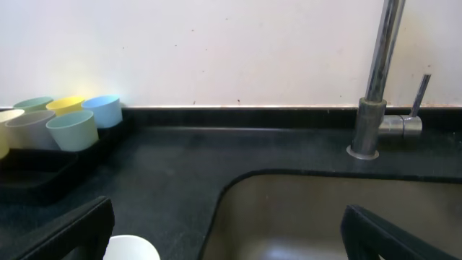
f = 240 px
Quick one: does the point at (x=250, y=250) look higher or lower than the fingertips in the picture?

In the picture, the point at (x=250, y=250) appears lower than the fingertips.

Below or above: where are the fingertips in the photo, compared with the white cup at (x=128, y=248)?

The fingertips appear above the white cup at (x=128, y=248) in the photo.

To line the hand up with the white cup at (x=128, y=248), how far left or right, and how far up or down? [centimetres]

8.2 cm to the left and 9.6 cm down should do it.

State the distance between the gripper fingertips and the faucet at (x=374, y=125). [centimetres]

The gap is 34.3 cm.

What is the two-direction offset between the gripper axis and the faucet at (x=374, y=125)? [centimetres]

In the gripper's frame, pointing the fingers straight at the faucet at (x=374, y=125) calls for a shift of 21.5 cm to the right and 8.7 cm down.

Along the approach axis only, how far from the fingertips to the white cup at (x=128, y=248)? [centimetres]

Roughly 4.6 cm.

